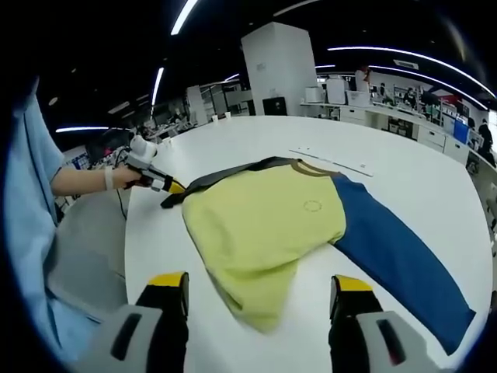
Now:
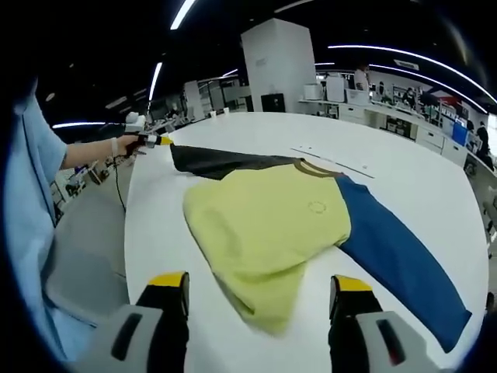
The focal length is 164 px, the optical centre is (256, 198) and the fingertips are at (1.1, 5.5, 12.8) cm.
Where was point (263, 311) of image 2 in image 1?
[251, 307]
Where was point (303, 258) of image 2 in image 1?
[296, 256]
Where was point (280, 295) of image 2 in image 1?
[270, 292]
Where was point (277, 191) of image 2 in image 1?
[273, 191]
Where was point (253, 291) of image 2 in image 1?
[243, 287]
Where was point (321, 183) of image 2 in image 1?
[317, 182]
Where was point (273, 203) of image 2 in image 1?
[269, 203]
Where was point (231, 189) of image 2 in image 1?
[229, 191]
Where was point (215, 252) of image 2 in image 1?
[209, 250]
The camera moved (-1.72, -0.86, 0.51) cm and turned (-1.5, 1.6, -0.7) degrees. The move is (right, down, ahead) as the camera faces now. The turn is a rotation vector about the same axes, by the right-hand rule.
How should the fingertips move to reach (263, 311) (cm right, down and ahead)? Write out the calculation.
In image 1: (251, 307)
Lens distortion: too large to triangulate
Depth ~ 15.3 cm
Right of the camera ~ 0.8 cm
Down from the camera ~ 12.9 cm
Offset = (right, down, depth) - fingertips = (0.8, 12.9, 15.3) - (1.1, 5.5, 12.8) = (-0.3, 7.4, 2.5) cm
Would closing now pinch that exact spot? no
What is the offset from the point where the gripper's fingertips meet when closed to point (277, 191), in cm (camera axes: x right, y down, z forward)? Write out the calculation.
In image 1: (273, 191)
Lens distortion: small
With the camera's turn undone = (273, 191) rotated by (1.5, -1.6, 0.7) degrees = (269, 187)
Shift in x = 269 - 277 = -8 px, too small to triangulate
Depth ~ 33.3 cm
Right of the camera = (x - centre x) * depth / focal length = (277 - 256) * 33.3 / 164 = 4.3 cm
Down from the camera = (y - centre y) * depth / focal length = (191 - 198) * 33.3 / 164 = -1.4 cm
Offset = (right, down, depth) - fingertips = (4.3, -1.4, 33.3) - (1.1, 5.5, 12.8) = (3.2, -6.9, 20.5) cm
Would closing now pinch that exact spot? no
